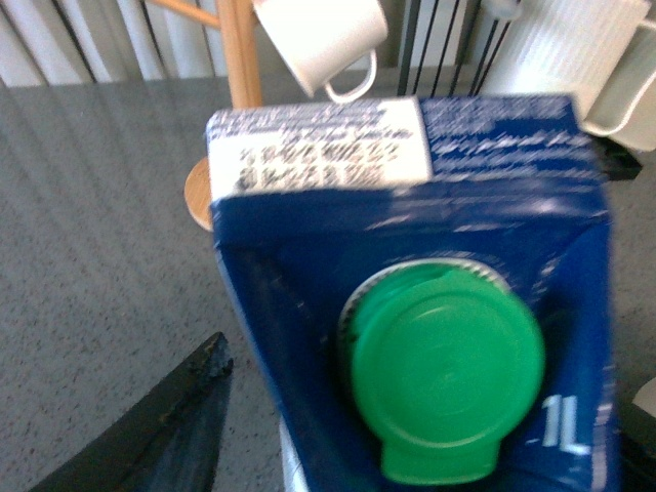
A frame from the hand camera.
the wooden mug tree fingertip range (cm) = 23
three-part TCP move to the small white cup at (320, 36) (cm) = left: 1 / up: 6 / forward: 20
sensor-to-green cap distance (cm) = 6
